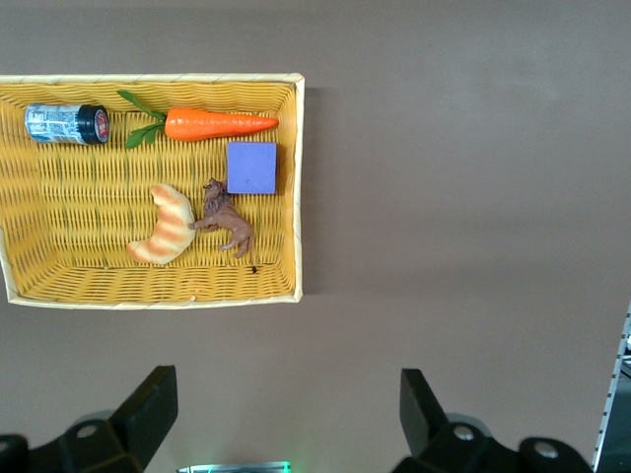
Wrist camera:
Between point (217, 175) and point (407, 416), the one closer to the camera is point (407, 416).
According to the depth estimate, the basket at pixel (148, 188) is 21.0 in from the camera.
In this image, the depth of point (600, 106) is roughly 21.5 in.
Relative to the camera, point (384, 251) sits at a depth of 22.8 in.
